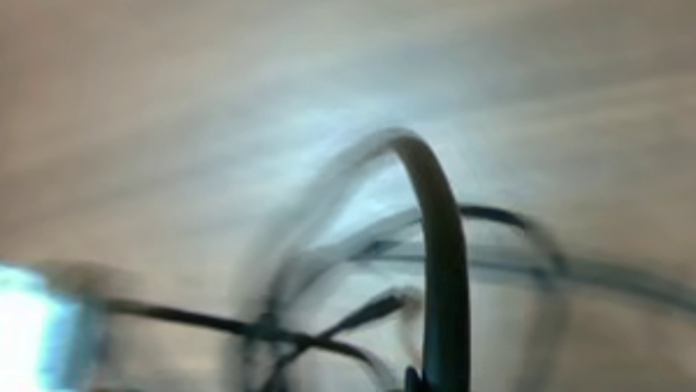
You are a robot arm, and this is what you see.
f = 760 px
**Question:** Please tell me whether the spot at pixel (207, 209) or the spot at pixel (383, 198) is farther from the camera.
**Answer:** Farther: the spot at pixel (207, 209)

**Question:** I want to know how far the spot at pixel (31, 151) is from the camera. (Unit: inches)
**Answer:** 27.7 inches from the camera.

**Question:** The spot at pixel (335, 379) vs the spot at pixel (671, 263), which is nearer the lens?
**Answer:** The spot at pixel (671, 263) sits closer.

**Question:** depth from camera for the spot at pixel (233, 379)
(Unit: inches)
**Answer:** Maybe 21.4 inches.

**Question:** how far away is the spot at pixel (342, 49) from the camera in this shot
(Unit: inches)
**Answer:** It's about 19.7 inches away.

